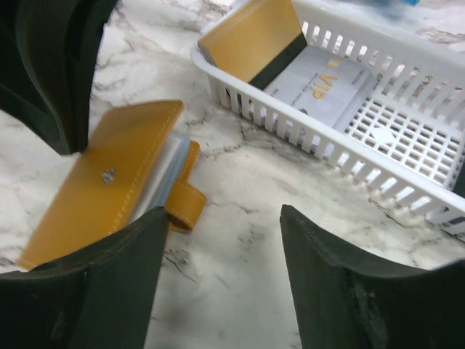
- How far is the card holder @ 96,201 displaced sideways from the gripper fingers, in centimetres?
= 6.3 left
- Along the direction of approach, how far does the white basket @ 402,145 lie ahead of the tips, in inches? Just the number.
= 2.3
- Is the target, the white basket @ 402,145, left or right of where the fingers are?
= right
